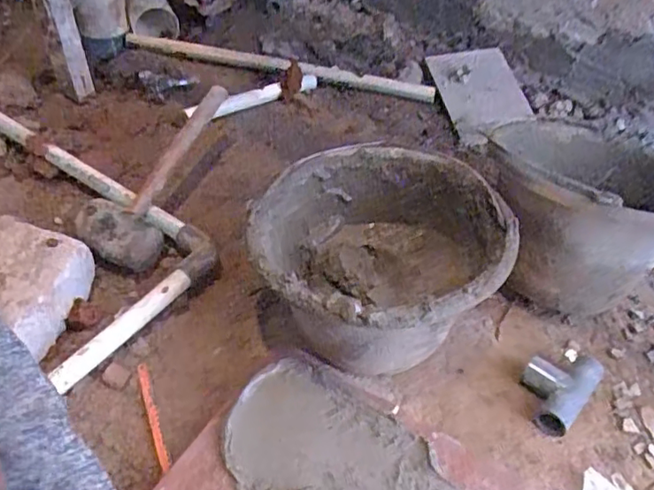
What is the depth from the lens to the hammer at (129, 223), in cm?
80.0
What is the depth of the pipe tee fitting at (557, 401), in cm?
64.5
